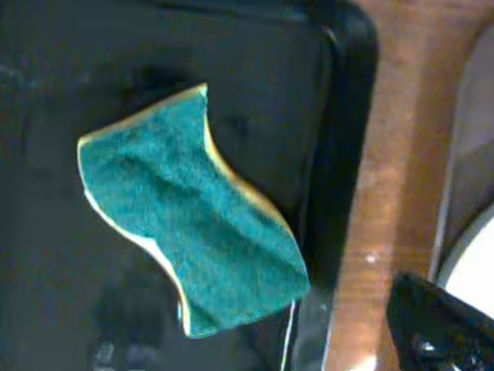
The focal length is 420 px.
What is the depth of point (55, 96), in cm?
21.2
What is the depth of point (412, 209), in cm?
23.8
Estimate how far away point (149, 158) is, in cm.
18.9
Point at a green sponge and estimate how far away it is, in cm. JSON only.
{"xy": [196, 226], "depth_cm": 19.7}
